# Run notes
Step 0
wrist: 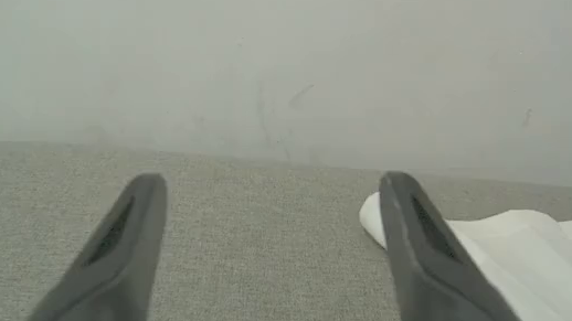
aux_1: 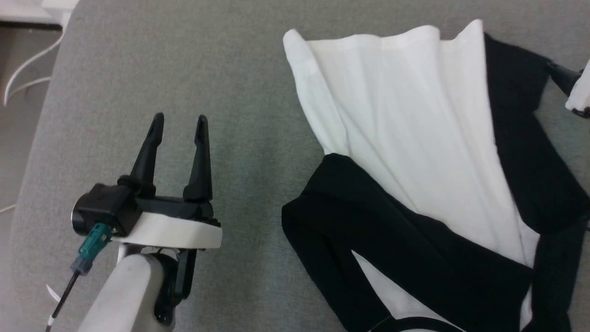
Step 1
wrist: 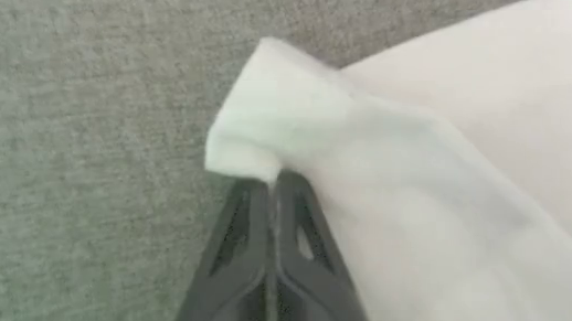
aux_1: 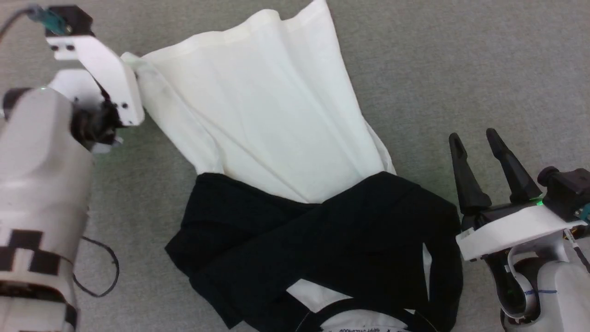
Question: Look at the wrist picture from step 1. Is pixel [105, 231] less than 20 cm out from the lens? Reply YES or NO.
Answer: YES

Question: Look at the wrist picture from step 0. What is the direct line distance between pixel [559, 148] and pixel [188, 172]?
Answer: 39.8 cm

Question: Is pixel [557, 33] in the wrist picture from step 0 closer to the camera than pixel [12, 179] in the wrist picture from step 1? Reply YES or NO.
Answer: NO

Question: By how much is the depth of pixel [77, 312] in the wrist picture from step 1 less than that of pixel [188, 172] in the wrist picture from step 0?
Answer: 25.0 cm

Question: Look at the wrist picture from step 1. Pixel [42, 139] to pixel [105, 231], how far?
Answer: 2.4 cm

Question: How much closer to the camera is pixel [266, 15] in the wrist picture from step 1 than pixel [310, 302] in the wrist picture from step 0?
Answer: 14.4 cm

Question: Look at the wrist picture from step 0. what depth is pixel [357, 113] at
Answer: 53.3 cm

